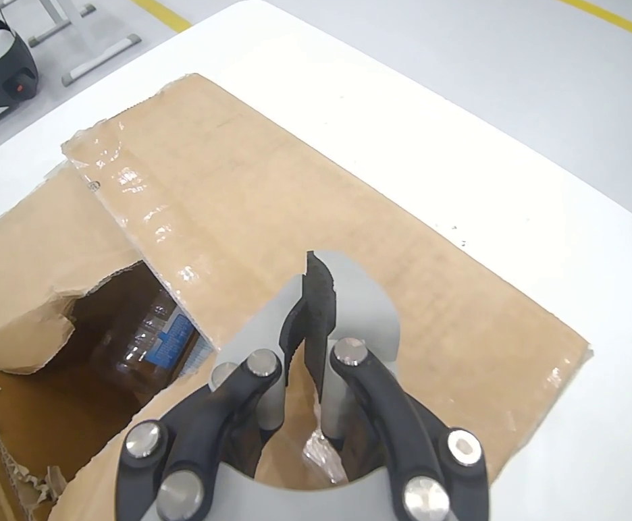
Is the spot at (242, 278) more than 0.2 meters from where the picture was taken?
=> Nope
Is the spot at (499, 102) or the spot at (41, 129) the nearer one?
=> The spot at (41, 129)
Give me the depth of the spot at (493, 414). Roughly is fine.
=> About 0.12 meters
How far is the spot at (242, 278) to the spot at (83, 47)? Roughly is fine.
=> About 2.44 meters
How far does the spot at (443, 5) lie from the point of view of this shot? Roughly is fine.
=> About 1.61 meters
